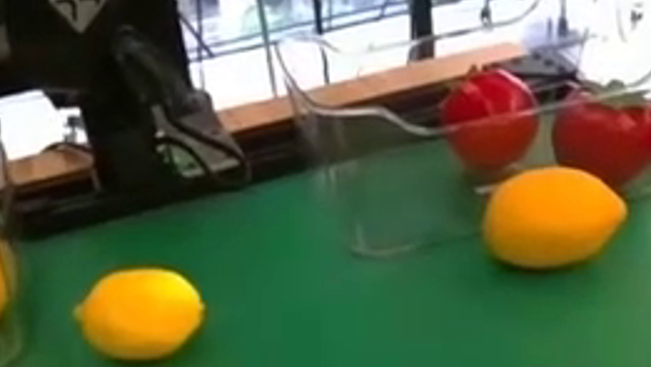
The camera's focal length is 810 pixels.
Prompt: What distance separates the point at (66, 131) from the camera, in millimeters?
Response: Depth: 626 mm.

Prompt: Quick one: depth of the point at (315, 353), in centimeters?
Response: Close to 43.8 cm.

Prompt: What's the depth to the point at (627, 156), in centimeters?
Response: The camera is 52.8 cm from the point at (627, 156).

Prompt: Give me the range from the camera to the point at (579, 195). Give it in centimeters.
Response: 46.2 cm from the camera.

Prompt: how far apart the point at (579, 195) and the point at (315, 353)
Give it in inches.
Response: Approximately 6.8 in.

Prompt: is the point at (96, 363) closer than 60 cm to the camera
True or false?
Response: true

